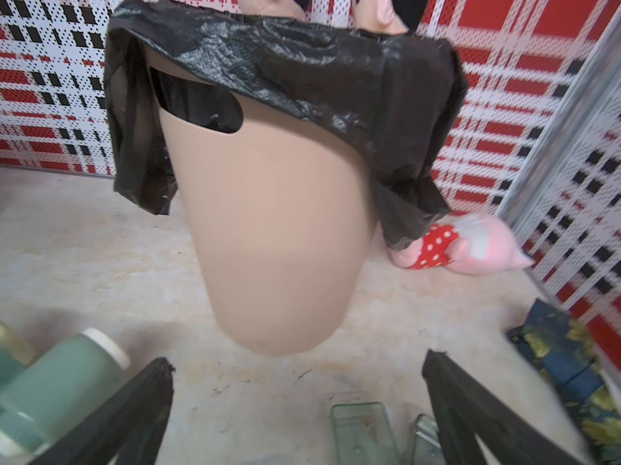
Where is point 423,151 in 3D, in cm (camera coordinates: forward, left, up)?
(18.1, -7.6, 5.1)

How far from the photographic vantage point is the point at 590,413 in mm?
278

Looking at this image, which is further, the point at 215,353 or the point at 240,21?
the point at 215,353

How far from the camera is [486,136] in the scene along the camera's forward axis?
524mm

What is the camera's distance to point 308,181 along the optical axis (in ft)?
0.54

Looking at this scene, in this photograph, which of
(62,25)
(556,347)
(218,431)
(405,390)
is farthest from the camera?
(62,25)

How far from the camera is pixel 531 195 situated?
1.813ft

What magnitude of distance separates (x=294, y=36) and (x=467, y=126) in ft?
1.70

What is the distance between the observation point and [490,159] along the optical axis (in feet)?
1.80

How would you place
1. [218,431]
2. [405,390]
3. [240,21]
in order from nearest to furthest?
[240,21]
[218,431]
[405,390]

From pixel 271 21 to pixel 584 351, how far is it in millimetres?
431

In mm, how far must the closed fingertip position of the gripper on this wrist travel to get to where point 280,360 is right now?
226

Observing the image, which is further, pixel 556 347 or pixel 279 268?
pixel 556 347

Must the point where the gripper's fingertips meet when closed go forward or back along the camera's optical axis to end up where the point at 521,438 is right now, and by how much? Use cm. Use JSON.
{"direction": "back", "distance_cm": 3.8}

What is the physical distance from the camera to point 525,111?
0.49 metres

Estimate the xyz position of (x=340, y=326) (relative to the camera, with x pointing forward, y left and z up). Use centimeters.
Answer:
(34.7, -3.8, -11.4)

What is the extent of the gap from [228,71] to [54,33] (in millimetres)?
590

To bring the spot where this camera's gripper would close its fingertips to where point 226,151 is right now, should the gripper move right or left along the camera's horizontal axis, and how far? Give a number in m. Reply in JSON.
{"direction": "left", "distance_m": 0.046}

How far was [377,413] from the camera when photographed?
0.27 m

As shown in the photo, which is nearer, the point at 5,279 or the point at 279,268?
the point at 279,268

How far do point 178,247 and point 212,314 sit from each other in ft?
0.47

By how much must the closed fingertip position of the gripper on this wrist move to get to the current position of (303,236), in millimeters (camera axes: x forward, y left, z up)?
(97, 1, 47)

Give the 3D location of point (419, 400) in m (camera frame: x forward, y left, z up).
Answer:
(0.291, -0.116, -0.169)

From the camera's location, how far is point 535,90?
476 millimetres

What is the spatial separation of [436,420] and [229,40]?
153 millimetres

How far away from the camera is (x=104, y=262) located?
1.227ft

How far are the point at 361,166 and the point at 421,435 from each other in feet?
0.77
